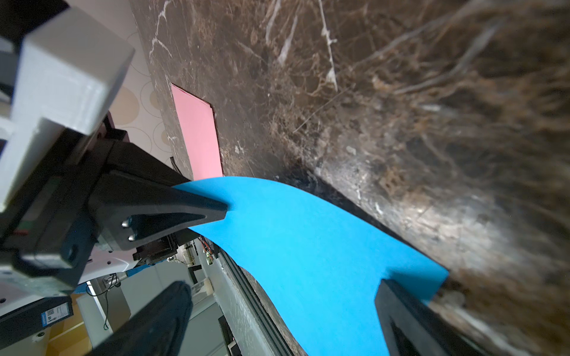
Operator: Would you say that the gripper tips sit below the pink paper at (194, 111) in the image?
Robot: yes
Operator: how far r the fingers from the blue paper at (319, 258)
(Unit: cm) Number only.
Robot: 4.0
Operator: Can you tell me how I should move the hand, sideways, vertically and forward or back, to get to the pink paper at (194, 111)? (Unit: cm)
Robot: left by 12.3, up by 4.1 and forward by 21.7
